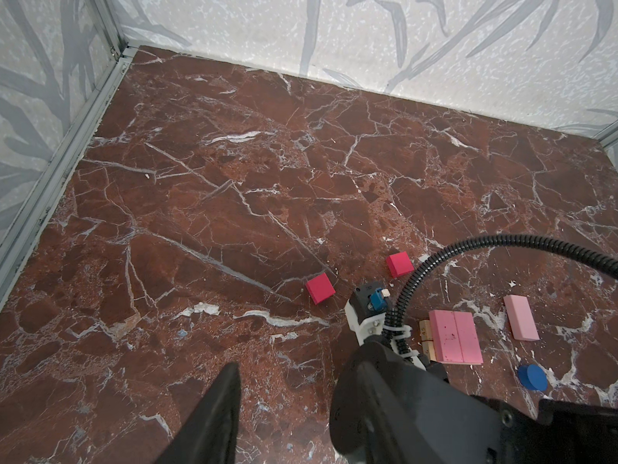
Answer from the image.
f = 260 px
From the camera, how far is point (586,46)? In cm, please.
54.4cm
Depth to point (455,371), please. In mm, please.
363mm
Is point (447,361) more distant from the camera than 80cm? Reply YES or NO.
NO
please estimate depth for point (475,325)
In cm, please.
39.8cm
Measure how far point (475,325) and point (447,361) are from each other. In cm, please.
9.7cm
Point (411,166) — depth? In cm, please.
51.5cm
